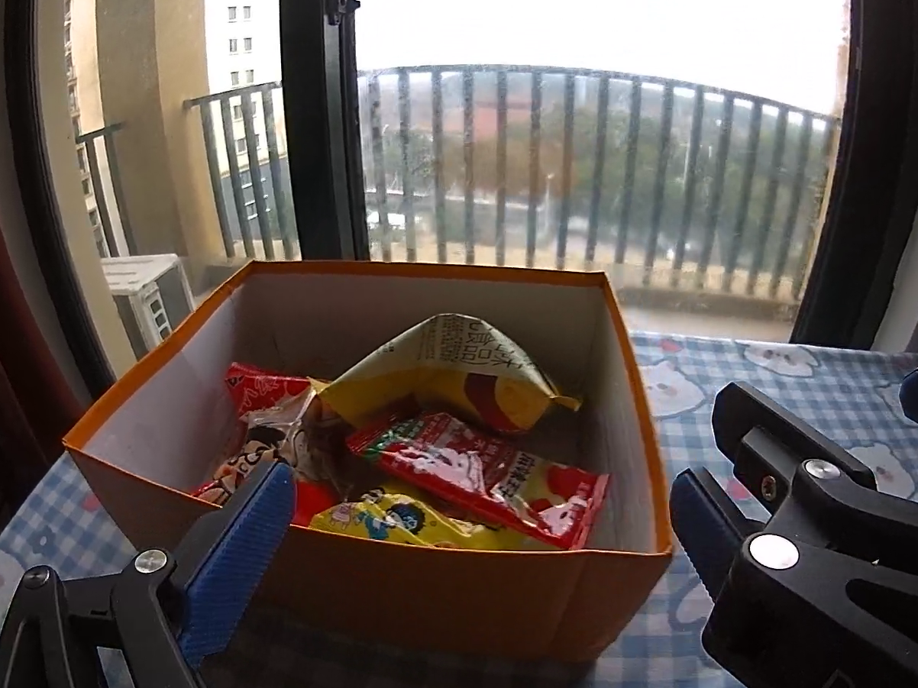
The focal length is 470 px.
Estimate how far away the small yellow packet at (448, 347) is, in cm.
26.7
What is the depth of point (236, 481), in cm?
21.0
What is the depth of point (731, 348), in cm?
43.5
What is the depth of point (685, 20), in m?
0.454
